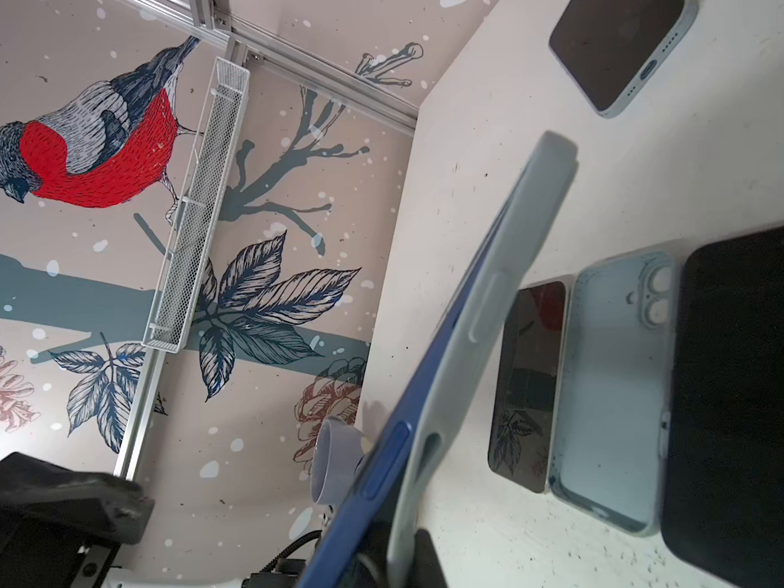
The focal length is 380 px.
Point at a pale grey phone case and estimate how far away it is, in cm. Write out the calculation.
Location: (612, 414)
Edges: (600, 518), (629, 256)
Size in pixels = √((629 − 600)² + (518 − 256)²) = 264 px
True size ≈ 15.3 cm
Depth = focal length × true size ÷ size in pixels = 380 × 15.3 ÷ 264 = 22.0 cm
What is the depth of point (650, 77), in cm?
26.1
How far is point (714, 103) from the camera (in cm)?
21.7
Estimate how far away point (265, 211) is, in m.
0.74
